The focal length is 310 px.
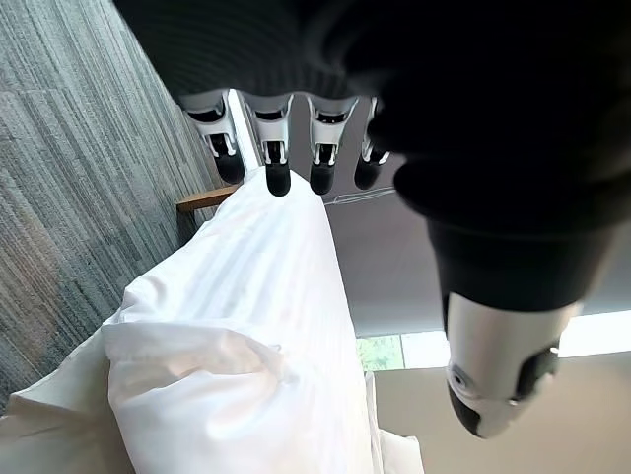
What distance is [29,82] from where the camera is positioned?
2.098ft

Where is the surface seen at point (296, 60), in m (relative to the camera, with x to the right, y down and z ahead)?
(-0.005, -0.040, 0.064)

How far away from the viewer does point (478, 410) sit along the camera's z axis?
99mm

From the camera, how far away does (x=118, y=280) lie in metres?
0.80

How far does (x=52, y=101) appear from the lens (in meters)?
0.69

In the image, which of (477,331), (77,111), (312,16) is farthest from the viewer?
(77,111)

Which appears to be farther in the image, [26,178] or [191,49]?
[26,178]

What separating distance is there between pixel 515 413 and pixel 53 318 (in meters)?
0.81

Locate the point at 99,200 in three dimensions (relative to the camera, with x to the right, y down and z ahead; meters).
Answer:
(-0.560, -0.135, 0.777)

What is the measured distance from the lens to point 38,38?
0.67m

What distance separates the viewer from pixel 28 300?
0.59 m

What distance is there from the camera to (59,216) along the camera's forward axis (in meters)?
0.67

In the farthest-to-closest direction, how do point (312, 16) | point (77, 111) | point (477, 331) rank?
point (77, 111) > point (477, 331) > point (312, 16)

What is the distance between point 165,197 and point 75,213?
1.132 feet

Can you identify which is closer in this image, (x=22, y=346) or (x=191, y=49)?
(x=191, y=49)

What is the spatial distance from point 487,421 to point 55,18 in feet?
3.61

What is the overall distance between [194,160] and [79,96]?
1.673 feet

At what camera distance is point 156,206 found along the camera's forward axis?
39.03 inches

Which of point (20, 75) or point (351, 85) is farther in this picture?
point (20, 75)

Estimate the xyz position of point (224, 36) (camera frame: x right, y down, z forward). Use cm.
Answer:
(-1.9, -4.3, 6.1)

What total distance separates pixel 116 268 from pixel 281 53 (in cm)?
91.2

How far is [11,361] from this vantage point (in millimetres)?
543

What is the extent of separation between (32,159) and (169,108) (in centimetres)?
60.9
